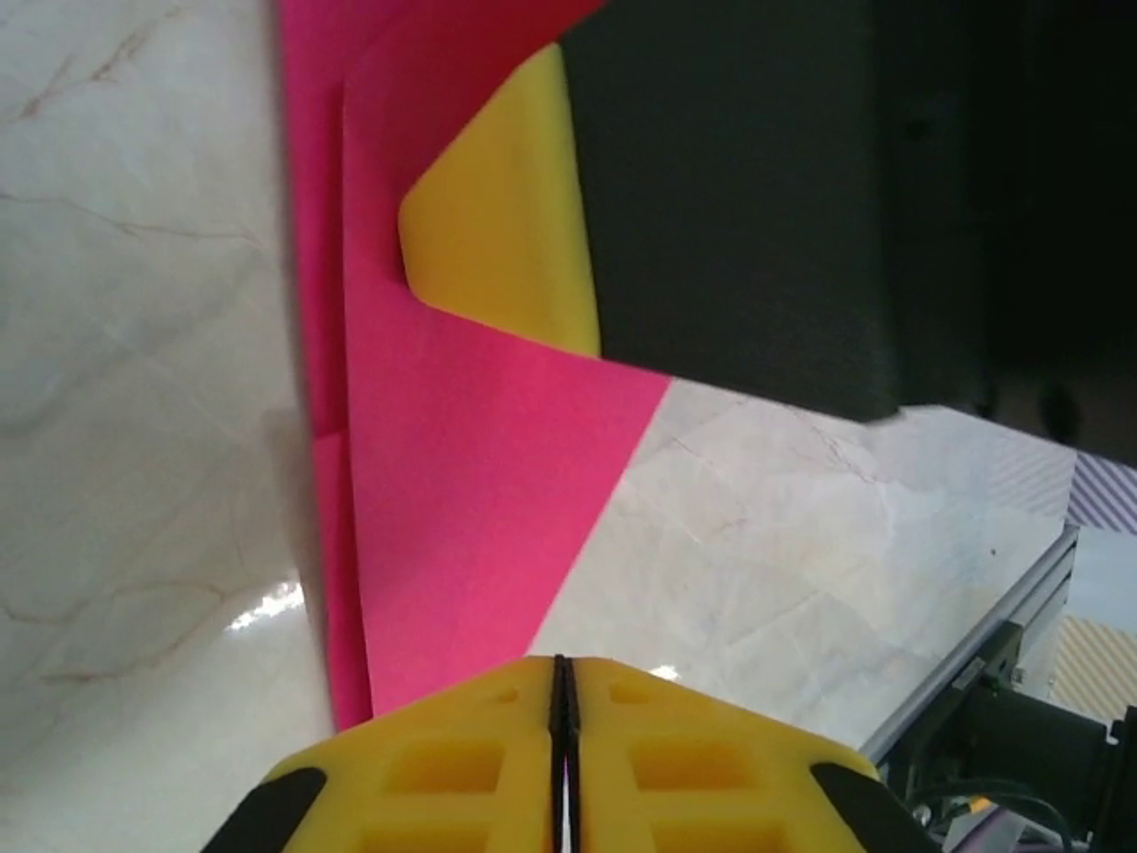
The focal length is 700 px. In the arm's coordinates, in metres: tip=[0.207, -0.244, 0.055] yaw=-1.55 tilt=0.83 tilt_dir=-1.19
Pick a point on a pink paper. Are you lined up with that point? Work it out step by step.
Pink paper: pixel (491, 445)
Where the gripper would land if lowered straight down: (403, 606)
Offset right in the picture: about 0.019 m
Offset up in the picture: about 0.025 m
Picture right, in the arm's axes = (cos(yaw), sin(yaw)) = (cos(-1.55), sin(-1.55)) = (0.021, -1.000)
Picture up, in the arm's axes = (-sin(yaw), cos(yaw)) = (1.000, 0.021)
Move = offset right * picture right + offset up * picture up = 0.019 * (0.021, -1.000) + 0.025 * (1.000, 0.021) = (0.025, -0.018) m
Target = tip + move = (0.207, -0.244) + (0.025, -0.018) = (0.232, -0.262) m
Distance to move = sqrt(0.025^2 + (-0.018)^2) = 0.031 m
Lined up (within 0.02 m)? 0.031 >= 0.02, so no
